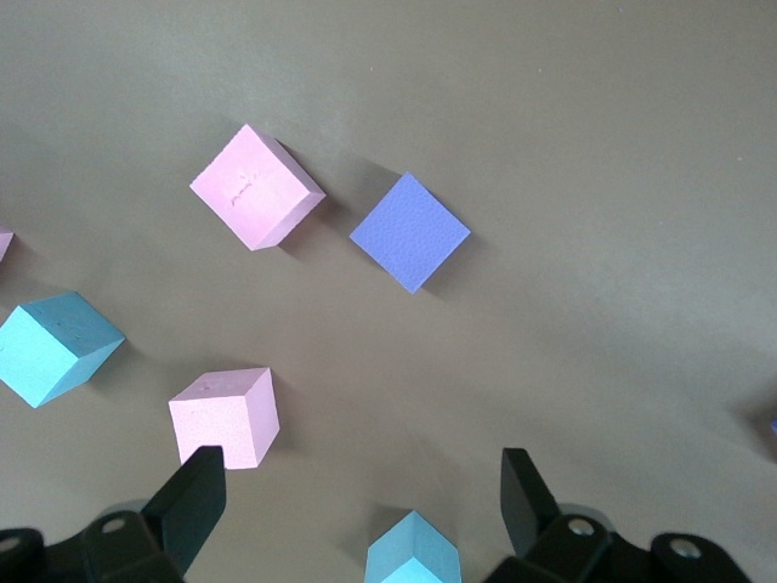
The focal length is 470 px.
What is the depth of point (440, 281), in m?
0.392
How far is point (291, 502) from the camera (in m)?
0.439
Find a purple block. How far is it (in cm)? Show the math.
Pixel: (409, 231)
Edges: (377, 204), (442, 263)
Size in pixels = √((442 - 377)² + (263 - 204)²) = 88 px
Physical size ≈ 6.0 cm
Distance = focal length · physical size / size in pixels = 470 · 6.0 / 88 = 32.0 cm
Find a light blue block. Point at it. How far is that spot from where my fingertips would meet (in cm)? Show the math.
Where the fingertips would meet: at (362, 474), depth ≈ 16.4 cm
Light blue block: at (414, 554), depth ≈ 38.1 cm
Ahead = object depth - fingertip depth = 38.1 - 16.4 = 21.7 cm
Right of the fingertips ≈ 2.8 cm
Down from the fingertips ≈ 14.8 cm
Distance = √(ahead² + right² + down²) = √(21.7² + 2.8² + 14.8²) = 26.4 cm
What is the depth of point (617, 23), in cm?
34.9
